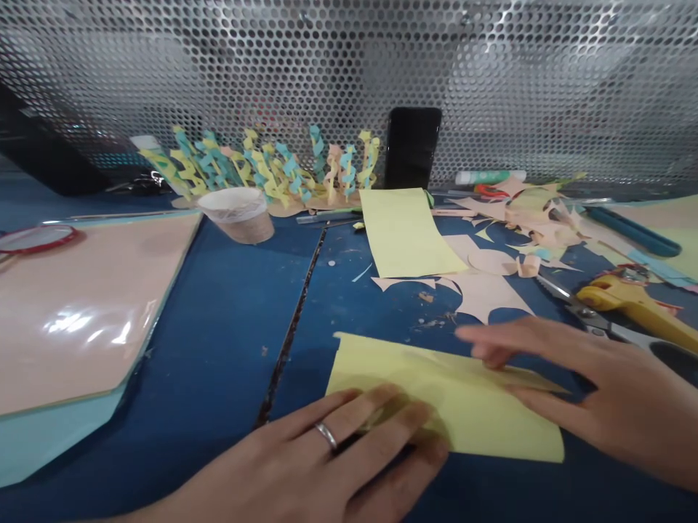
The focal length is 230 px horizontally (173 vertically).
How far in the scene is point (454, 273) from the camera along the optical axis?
0.844ft

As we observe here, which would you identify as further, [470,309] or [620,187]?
[620,187]

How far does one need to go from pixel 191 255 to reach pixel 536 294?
408 millimetres

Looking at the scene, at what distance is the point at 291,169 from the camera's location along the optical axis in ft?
1.157

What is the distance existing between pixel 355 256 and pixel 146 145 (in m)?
0.377

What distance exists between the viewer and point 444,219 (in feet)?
1.148

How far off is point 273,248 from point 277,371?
18.8 cm

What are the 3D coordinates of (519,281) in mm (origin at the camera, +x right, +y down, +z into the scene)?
(196, 30, 246)

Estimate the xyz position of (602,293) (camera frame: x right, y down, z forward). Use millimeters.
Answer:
(251, 42, 204)

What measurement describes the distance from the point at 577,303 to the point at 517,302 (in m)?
0.058

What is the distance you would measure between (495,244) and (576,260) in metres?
0.097

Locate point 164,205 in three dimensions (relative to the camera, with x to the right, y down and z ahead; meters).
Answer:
(-0.307, -0.126, 0.414)

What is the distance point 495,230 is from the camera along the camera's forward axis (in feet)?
1.053

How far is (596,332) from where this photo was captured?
0.185 m

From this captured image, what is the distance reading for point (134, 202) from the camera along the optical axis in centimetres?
42.9

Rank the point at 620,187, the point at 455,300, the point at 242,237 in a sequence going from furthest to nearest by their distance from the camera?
the point at 620,187, the point at 242,237, the point at 455,300

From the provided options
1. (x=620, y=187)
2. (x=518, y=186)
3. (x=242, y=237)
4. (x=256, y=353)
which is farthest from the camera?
(x=620, y=187)

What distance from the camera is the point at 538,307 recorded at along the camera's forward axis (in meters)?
0.216

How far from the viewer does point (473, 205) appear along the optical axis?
1.165 feet

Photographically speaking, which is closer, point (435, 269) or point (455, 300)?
point (455, 300)

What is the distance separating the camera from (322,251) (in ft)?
0.993

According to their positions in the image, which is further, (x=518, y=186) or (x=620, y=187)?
(x=620, y=187)

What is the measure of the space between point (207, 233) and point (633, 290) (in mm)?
509
